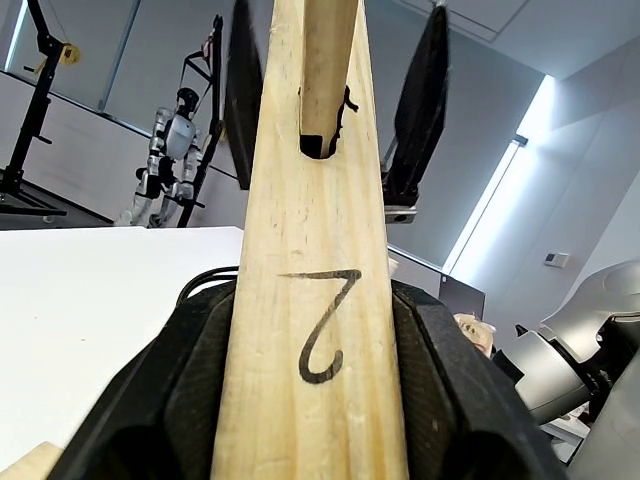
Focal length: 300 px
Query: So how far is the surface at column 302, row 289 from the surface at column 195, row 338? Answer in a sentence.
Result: The Euclidean distance from the surface at column 302, row 289 to the surface at column 195, row 338 measures 2.8 centimeters.
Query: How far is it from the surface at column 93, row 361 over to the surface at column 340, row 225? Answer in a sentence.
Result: The surface at column 93, row 361 and the surface at column 340, row 225 are 35.9 centimeters apart.
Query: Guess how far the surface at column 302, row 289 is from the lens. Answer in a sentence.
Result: From the viewpoint of this photo, the surface at column 302, row 289 is 7.8 centimeters away.
